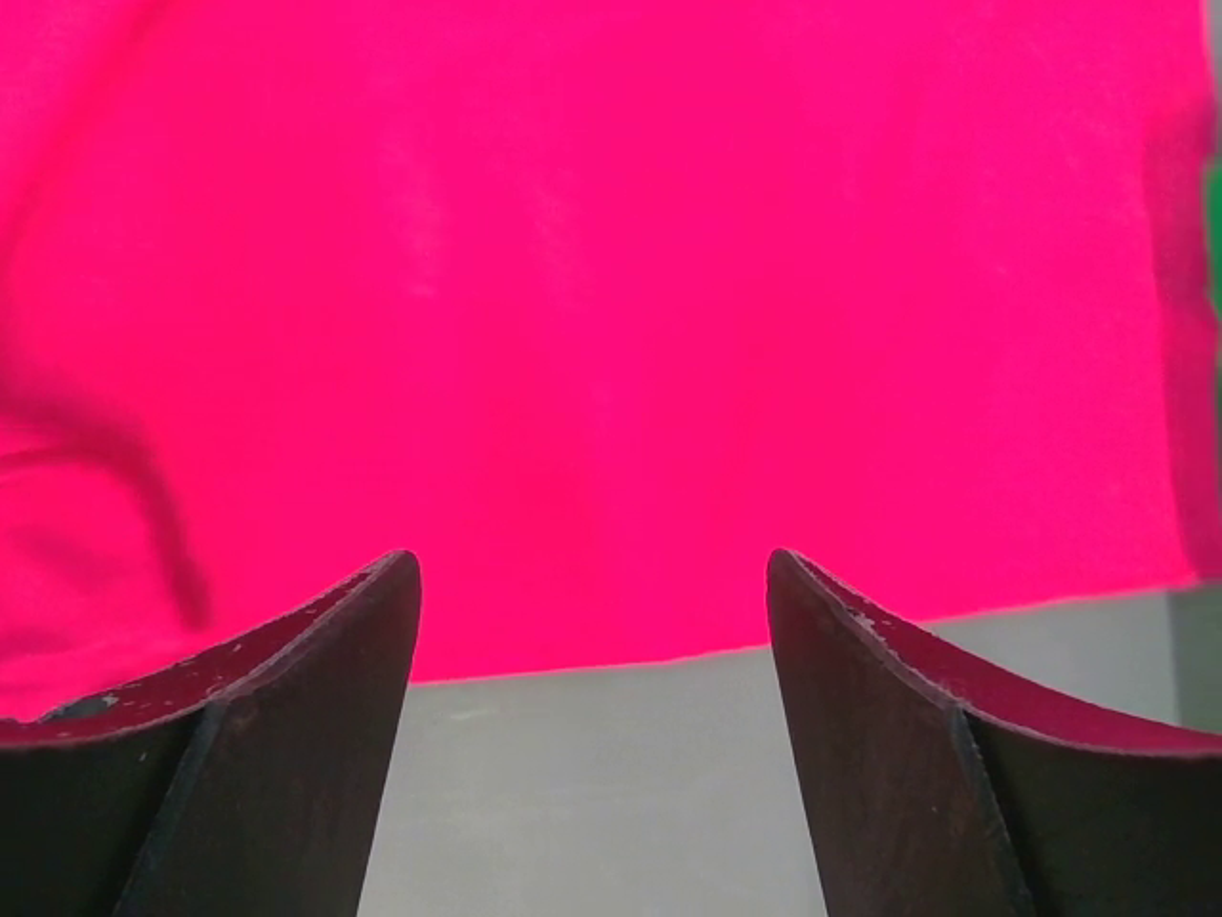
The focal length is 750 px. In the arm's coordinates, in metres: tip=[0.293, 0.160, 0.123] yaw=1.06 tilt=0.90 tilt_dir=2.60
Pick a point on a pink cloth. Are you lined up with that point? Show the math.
Pink cloth: pixel (587, 304)
Where the gripper would land if lowered vertically: (581, 532)
Gap right in the picture ≈ 0.001 m
Gap up in the picture ≈ 0.078 m
Picture right, in the arm's axes = (cos(yaw), sin(yaw)) = (cos(1.06), sin(1.06)) = (0.489, 0.872)
Picture up, in the arm's axes = (-sin(yaw), cos(yaw)) = (-0.872, 0.489)
Move = gap right · picture right + gap up · picture up = 0.001 · (0.489, 0.872) + 0.078 · (-0.872, 0.489) = (-0.068, 0.039) m
Goal = tip + move = (0.293, 0.160) + (-0.068, 0.039) = (0.225, 0.199) m
Distance to move = √((-0.068)² + 0.039²) = 0.078 m
Lined up (within 0.02 m)? 0.078 ≥ 0.02, so no
